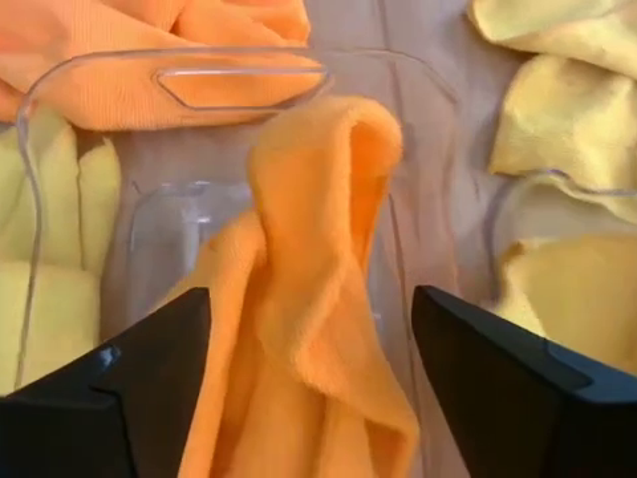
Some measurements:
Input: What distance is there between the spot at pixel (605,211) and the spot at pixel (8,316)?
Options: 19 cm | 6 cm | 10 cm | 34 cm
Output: 34 cm
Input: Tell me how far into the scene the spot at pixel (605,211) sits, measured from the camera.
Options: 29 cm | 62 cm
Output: 29 cm
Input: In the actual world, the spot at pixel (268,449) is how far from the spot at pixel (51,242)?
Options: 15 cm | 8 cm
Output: 15 cm
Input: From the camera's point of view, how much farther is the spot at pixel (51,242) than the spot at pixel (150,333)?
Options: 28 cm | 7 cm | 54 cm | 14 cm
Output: 14 cm
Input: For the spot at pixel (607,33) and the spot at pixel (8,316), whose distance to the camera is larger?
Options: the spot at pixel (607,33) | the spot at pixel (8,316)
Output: the spot at pixel (607,33)
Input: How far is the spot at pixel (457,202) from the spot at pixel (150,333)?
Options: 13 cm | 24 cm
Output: 24 cm
